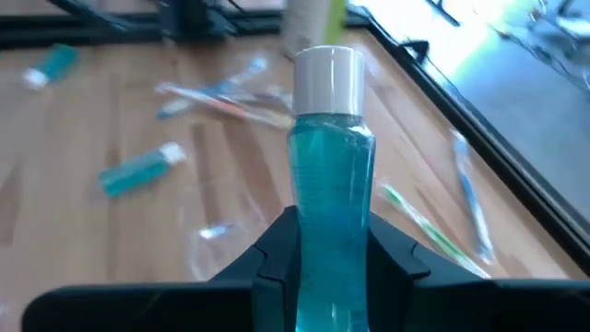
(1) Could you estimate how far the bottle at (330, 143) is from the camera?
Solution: Roughly 8.4 centimetres
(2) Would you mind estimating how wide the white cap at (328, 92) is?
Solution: Roughly 2.1 centimetres
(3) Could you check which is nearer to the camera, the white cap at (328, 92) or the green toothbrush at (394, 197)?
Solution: The white cap
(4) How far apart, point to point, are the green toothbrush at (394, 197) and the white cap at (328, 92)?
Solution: Roughly 31.2 centimetres
